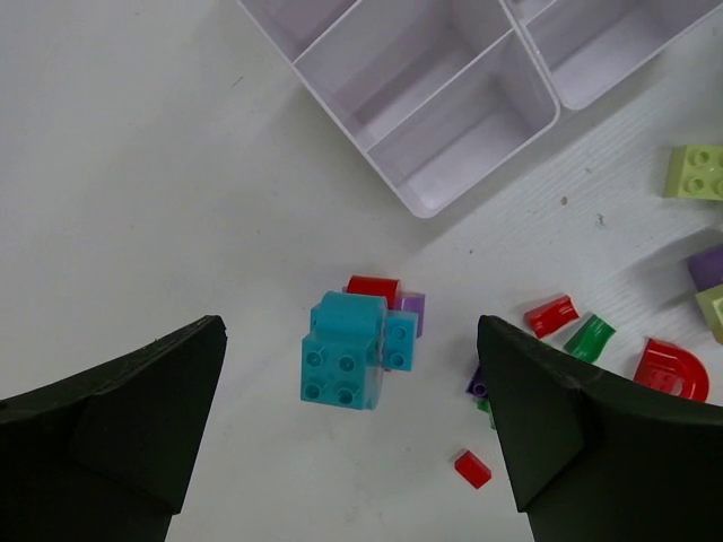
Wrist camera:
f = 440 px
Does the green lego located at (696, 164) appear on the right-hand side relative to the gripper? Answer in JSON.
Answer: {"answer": true}
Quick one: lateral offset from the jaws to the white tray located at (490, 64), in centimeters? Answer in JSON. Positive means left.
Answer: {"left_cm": -7}
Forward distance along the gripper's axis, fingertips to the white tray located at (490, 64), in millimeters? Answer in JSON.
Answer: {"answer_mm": 155}
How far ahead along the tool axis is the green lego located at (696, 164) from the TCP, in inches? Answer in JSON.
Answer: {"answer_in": 5}
